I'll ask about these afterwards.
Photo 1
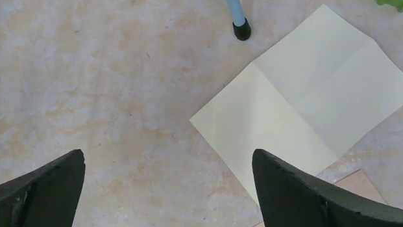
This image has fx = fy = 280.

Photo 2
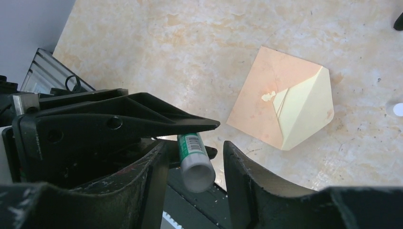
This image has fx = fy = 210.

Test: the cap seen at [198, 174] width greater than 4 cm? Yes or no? No.
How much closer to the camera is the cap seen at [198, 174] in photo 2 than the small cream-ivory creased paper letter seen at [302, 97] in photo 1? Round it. 20 cm.
